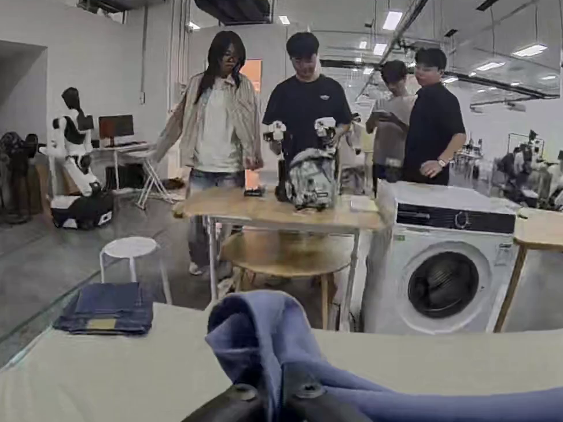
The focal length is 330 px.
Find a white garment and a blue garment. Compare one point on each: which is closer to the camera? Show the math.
White garment: pixel (219, 150), depth ~ 189.5 cm
Blue garment: pixel (103, 307), depth ~ 85.9 cm
Compare the depths: 85.9 < 189.5
Closer: blue garment
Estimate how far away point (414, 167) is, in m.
1.958
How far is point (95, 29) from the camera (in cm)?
440.6
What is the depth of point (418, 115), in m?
1.881
